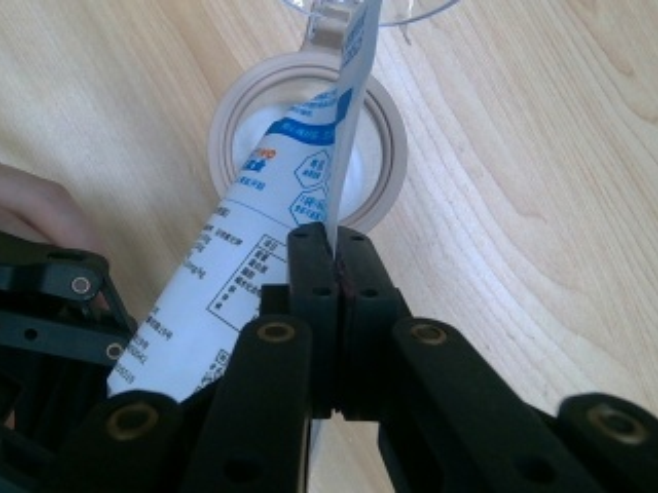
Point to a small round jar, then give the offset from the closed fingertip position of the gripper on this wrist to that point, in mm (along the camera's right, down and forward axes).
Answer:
(243, 136), offset (-33, -51, 65)

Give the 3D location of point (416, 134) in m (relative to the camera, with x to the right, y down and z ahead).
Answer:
(0.052, -0.068, 0.276)

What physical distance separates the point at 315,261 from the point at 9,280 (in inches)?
3.79

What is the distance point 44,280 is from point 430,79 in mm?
237

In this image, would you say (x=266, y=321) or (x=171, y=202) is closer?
(x=266, y=321)

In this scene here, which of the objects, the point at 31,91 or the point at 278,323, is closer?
the point at 278,323

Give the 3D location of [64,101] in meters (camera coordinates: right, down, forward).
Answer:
(-0.153, -0.084, 0.244)

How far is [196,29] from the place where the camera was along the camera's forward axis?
0.837 feet

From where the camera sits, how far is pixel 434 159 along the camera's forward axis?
278 mm

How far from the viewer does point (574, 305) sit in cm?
29.3

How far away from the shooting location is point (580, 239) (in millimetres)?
294

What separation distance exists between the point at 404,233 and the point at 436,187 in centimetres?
3.4

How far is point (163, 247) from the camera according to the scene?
25.3 centimetres

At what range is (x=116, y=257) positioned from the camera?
0.817 ft

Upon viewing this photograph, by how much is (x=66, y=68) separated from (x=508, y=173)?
0.888ft

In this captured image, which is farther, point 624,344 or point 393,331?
point 624,344

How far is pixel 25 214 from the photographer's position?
16.3 centimetres

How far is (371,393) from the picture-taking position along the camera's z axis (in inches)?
3.36
